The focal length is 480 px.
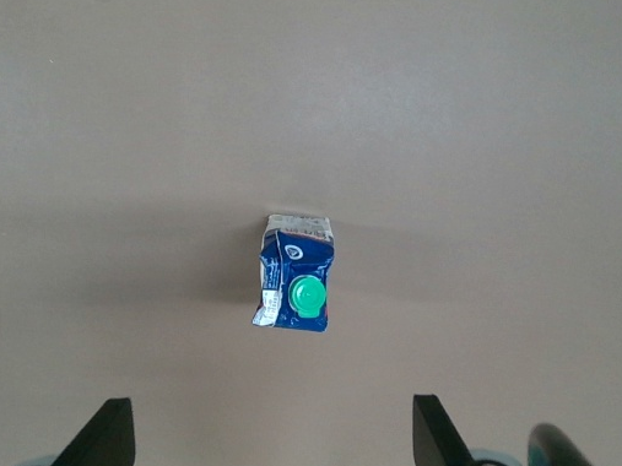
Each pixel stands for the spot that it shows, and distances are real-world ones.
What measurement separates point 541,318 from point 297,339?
32.6cm

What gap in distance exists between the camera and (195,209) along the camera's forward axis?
597 mm

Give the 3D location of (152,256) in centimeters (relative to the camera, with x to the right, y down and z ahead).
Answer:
(-20.3, 3.1, 60.7)

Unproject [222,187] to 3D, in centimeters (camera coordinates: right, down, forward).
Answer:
(-11.0, -5.7, 59.3)

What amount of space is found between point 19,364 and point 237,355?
0.295 meters

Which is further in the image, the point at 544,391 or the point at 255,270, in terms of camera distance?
the point at 544,391

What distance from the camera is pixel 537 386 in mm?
651

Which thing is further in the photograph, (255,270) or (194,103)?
(255,270)

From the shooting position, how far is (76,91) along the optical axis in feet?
1.865

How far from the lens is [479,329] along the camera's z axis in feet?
2.079

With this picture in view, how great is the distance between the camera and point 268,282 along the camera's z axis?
408mm

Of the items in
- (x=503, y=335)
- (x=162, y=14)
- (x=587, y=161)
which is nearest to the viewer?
(x=162, y=14)

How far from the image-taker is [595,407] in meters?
0.658

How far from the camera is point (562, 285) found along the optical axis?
62.5 centimetres

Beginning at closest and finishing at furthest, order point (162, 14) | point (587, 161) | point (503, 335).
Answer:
1. point (162, 14)
2. point (587, 161)
3. point (503, 335)

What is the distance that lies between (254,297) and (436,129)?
1.026 feet

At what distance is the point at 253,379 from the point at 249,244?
0.186 metres

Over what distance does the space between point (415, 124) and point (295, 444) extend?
0.459 m

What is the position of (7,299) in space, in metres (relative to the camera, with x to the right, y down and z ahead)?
(-0.397, 0.088, 0.612)

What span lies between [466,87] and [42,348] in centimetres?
64.3

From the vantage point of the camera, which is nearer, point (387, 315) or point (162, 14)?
point (162, 14)

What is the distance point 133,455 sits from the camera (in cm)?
15.1

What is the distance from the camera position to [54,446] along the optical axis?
2.136 feet
